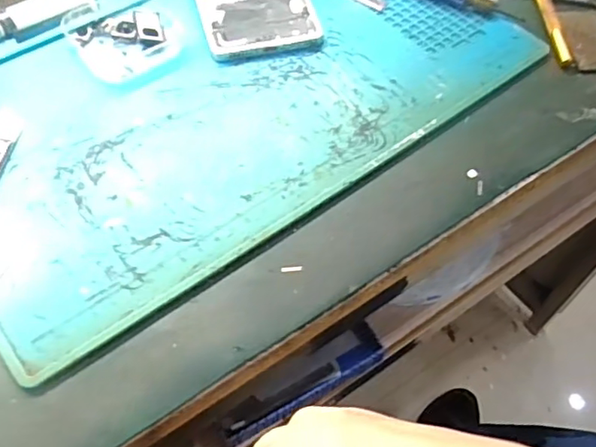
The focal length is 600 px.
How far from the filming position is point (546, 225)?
52.2 cm

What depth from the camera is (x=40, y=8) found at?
1.328ft

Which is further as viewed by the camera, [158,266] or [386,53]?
[386,53]

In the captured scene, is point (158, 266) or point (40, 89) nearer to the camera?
point (158, 266)

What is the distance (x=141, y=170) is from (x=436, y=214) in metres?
0.168

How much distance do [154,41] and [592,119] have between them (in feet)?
0.923

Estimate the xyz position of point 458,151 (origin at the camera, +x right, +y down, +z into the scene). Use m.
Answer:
(0.096, -0.043, 0.360)

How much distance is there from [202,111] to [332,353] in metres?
0.195

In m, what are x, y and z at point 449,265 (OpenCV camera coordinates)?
(0.120, 0.033, 0.471)

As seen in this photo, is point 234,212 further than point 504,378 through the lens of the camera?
No

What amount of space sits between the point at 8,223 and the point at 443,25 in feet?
1.008

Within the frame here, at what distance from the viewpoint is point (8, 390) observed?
268 mm

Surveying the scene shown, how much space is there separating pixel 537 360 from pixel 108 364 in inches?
40.72

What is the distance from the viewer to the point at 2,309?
291 mm

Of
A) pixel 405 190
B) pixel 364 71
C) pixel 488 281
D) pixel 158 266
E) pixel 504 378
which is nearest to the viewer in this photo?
pixel 158 266

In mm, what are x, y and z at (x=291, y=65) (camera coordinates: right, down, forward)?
(-4, -102, 396)

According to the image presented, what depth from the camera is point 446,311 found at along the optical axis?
0.476 meters

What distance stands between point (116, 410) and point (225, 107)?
19.3 cm

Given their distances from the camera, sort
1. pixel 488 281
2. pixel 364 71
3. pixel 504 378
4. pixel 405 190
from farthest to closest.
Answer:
1. pixel 504 378
2. pixel 488 281
3. pixel 364 71
4. pixel 405 190

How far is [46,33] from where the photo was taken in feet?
1.300

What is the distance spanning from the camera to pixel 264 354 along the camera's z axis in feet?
0.938

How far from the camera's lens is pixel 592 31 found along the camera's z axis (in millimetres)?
426

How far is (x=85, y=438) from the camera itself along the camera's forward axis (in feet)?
0.841
